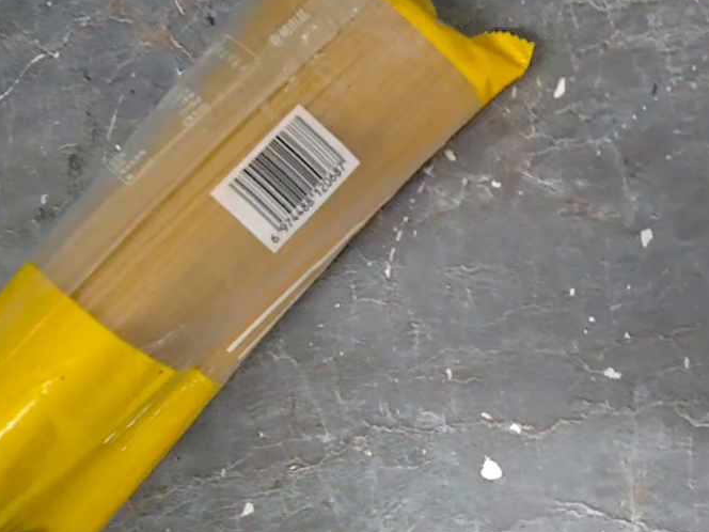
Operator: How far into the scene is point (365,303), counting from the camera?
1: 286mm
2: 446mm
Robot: 1
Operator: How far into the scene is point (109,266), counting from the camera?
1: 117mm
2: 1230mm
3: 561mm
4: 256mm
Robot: 4
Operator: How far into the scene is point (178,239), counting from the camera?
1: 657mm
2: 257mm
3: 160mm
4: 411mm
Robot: 2
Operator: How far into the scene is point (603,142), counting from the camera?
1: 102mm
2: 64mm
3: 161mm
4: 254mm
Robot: 4
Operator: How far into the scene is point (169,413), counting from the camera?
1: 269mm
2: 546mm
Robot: 1
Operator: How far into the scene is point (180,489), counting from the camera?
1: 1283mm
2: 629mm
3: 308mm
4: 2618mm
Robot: 3
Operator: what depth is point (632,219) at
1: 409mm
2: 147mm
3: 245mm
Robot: 3
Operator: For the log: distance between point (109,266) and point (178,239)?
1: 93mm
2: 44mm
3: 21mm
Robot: 3
